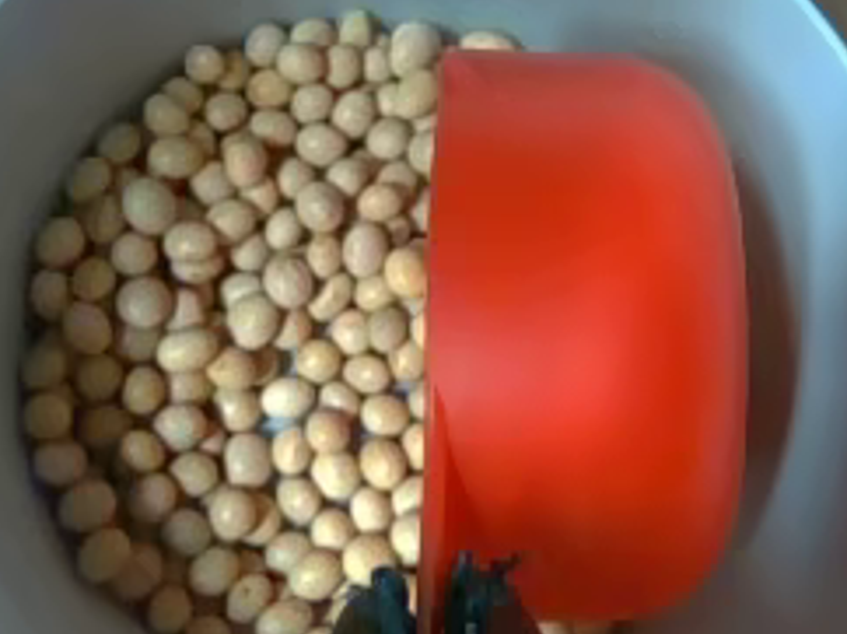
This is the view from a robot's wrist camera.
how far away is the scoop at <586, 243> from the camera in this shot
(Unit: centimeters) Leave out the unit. 10.6
